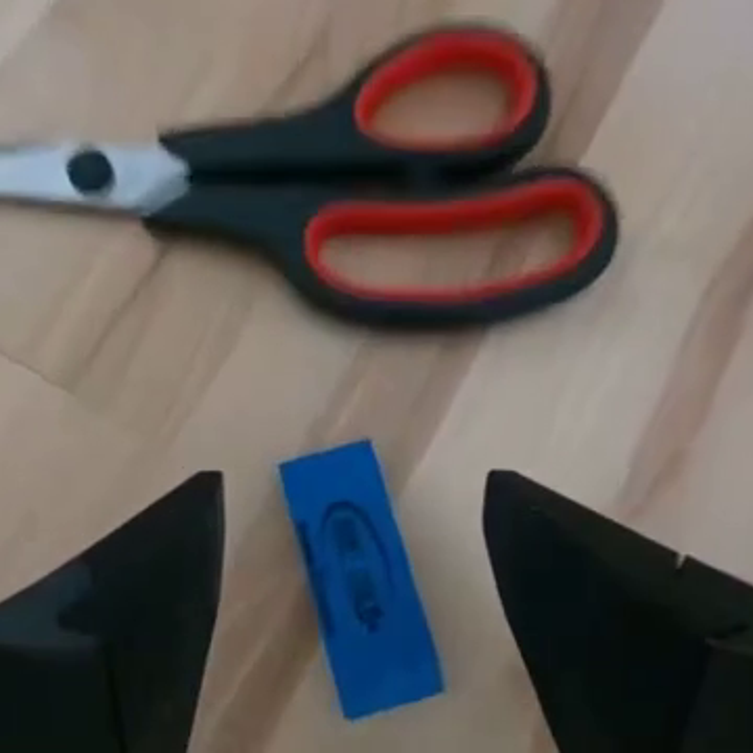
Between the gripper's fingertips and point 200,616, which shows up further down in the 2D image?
point 200,616
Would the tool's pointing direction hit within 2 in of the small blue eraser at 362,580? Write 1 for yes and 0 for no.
1
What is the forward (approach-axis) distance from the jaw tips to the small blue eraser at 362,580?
10 mm
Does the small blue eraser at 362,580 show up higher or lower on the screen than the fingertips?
lower
